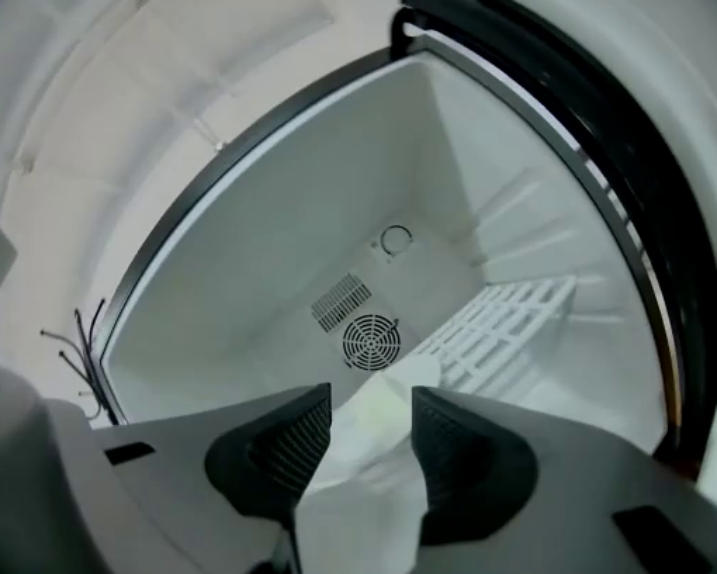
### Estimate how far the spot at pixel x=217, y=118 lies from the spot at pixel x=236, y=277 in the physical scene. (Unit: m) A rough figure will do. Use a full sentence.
A string stretched from the spot at pixel x=236, y=277 to the spot at pixel x=217, y=118 would measure 3.26 m.

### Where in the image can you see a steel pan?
I'd need a view that shows the steel pan, and this one doesn't.

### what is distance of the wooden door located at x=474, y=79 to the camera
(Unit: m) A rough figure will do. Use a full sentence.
I can't answer that: there isn't a wooden door in the photo.

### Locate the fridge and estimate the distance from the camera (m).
x=475, y=199, 0.19 m

